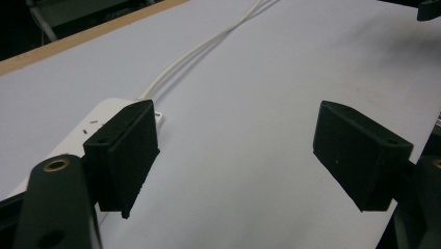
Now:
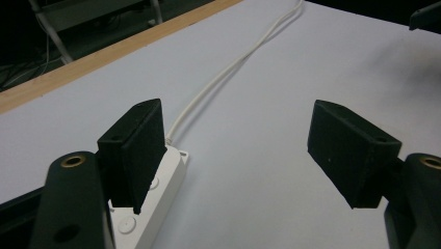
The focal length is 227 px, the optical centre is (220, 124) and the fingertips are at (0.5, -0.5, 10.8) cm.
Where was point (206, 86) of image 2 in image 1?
[185, 53]
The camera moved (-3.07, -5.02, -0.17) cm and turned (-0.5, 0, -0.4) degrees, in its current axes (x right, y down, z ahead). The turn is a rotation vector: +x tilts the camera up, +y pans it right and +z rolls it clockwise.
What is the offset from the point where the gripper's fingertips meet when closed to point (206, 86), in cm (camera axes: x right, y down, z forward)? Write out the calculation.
In image 1: (185, 53)
Lens distortion: small
Corrected for the turn = (185, 53) rotated by (0.5, 0, 0.4) degrees = (185, 51)
Disparity in y = 51 - 86 = -35 px
Pixels from centre = 51 - 124 = -73 px
Depth = (focal length * move down - pixels from centre * move ahead) / disparity = (227 * (-5.02) - (-73) * (-0.17)) / (-35) = (-1139.54 - 12.41) / (-35) = -1151.95 / (-35) = 32.9 cm
Right of the camera = (x - centre x) * depth / focal length = (206 - 220) * 32.9 / 227 = -2.0 cm
Down from the camera = (y - centre y) * depth / focal length = (86 - 124) * 32.9 / 227 = -5.5 cm
From the fingertips = (right, down, depth) - fingertips = (-2.0, -5.5, 32.9) - (0.5, -0.5, 10.8) = (-2.5, -5.0, 22.1) cm
Between the fingers? no
